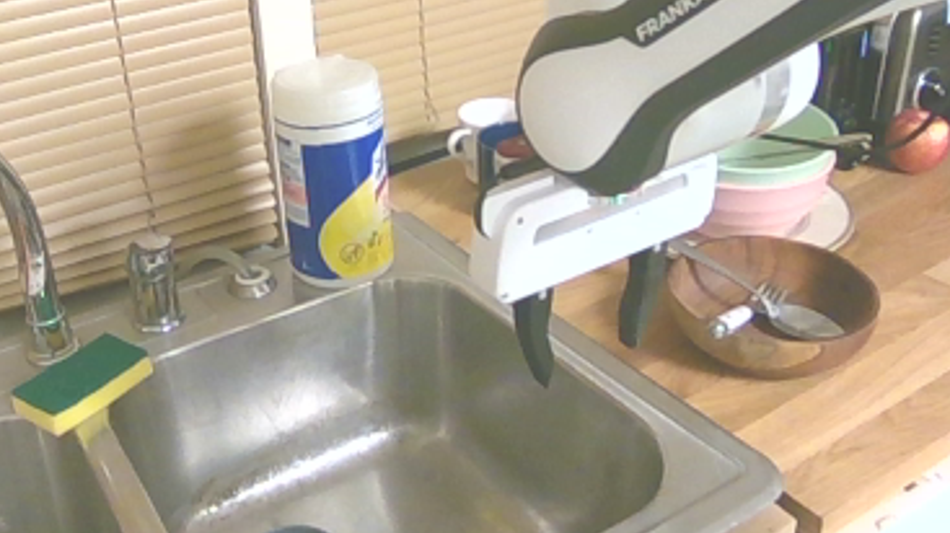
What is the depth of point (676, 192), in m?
0.74
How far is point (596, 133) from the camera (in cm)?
52.3
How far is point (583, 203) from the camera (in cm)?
69.4
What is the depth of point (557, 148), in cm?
54.5
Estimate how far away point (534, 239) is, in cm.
68.6
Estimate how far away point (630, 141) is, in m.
0.51
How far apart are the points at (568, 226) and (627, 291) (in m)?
0.12
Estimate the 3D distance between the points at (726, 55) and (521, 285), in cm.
27.7
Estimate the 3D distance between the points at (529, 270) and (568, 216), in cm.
4.5
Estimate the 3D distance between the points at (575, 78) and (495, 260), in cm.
19.0
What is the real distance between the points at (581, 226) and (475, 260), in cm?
7.6
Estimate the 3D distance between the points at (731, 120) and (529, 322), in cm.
25.1
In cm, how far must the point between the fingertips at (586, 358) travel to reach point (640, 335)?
4.6
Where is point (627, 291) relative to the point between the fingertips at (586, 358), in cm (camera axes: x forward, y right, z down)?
0.0, 3.2, -5.2
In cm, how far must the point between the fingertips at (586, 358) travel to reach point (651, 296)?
6.9
